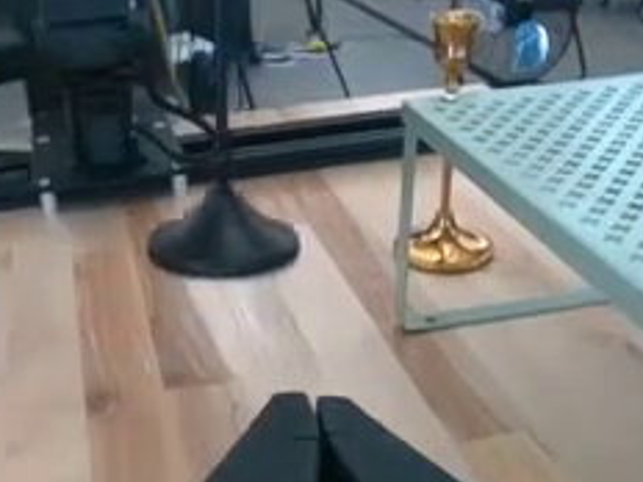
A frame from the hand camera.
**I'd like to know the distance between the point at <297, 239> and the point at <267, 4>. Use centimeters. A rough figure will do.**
Taking depth into account, the point at <297, 239> and the point at <267, 4> are 433 cm apart.

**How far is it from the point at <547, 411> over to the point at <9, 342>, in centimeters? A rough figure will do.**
The point at <547, 411> and the point at <9, 342> are 31 cm apart.

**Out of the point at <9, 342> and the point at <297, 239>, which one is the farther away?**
Of the point at <9, 342> and the point at <297, 239>, the more remote from the camera is the point at <297, 239>.

